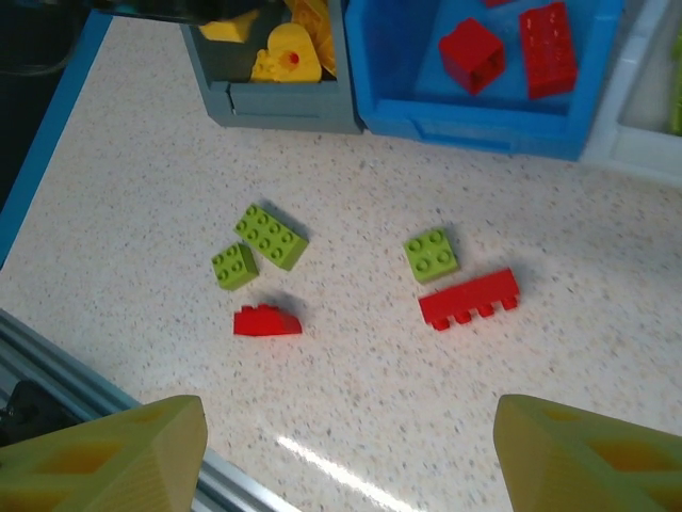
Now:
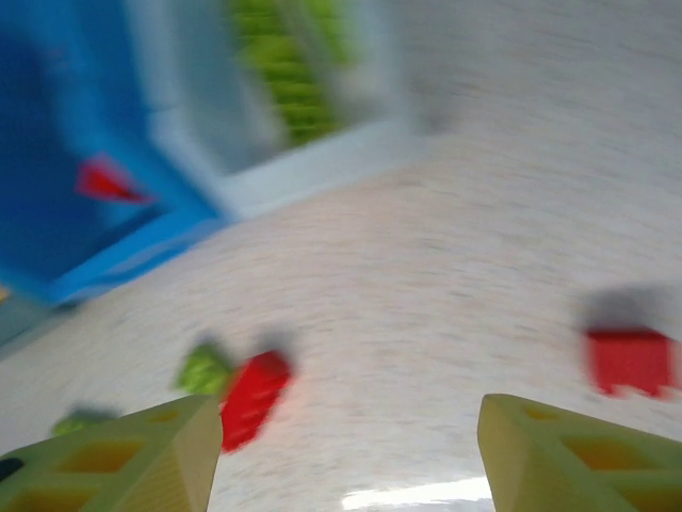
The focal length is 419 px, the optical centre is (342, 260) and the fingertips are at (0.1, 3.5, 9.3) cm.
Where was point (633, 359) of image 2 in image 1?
out of view
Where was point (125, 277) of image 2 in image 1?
[429, 136]
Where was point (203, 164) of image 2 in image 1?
[618, 99]
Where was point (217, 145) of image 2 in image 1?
[632, 92]
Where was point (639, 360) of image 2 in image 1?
out of view
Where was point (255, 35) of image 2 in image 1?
out of view
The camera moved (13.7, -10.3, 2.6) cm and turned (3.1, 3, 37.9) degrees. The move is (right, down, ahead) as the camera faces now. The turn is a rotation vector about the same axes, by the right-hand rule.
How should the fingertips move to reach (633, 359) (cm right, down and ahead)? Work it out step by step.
Same point in image 1: out of view, so can't triangulate
Depth ≈ 16.9 cm
Right of the camera ≈ 11.9 cm
Down from the camera ≈ 4.1 cm
Offset = (right, down, depth) - fingertips = (11.9, 4.1, 16.9) - (0.1, 3.5, 9.3) = (11.8, 0.6, 7.6) cm
Is that point where the fingertips would close? no
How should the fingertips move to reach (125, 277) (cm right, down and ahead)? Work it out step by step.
Same point in image 1: (429, 136)
Lens distortion: small
With the camera's turn undone = (429, 136) rotated by (-3.1, -3, -37.9) degrees = (322, 140)
Shift in x = 322 - 125 = 197 px
Pixels from centre = 322 - 342 = -20 px
Depth = (focal length × move right - pixels from centre × move ahead) / shift = (419 × 13.7 - (-20) × 2.6) / 197 = (5740.3 - (-52)) / 197 = 5792.3 / 197 = 29.4 cm
Right of the camera ≈ -15.4 cm
Down from the camera ≈ 1.2 cm
Offset = (right, down, depth) - fingertips = (-15.4, 1.2, 29.4) - (0.1, 3.5, 9.3) = (-15.5, -2.3, 20.1) cm
Is that point where the fingertips would close? no
